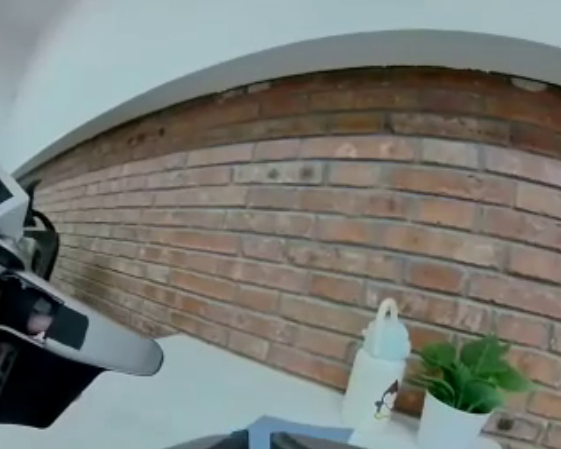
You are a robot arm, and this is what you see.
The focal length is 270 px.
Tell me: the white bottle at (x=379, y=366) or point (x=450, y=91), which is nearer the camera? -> the white bottle at (x=379, y=366)
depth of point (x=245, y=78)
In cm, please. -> 68.4cm
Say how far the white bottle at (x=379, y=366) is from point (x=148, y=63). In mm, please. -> 1029mm
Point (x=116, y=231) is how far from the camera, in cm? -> 94.8cm
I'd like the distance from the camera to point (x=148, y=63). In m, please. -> 0.780m
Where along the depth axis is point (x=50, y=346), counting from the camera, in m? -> 0.101m
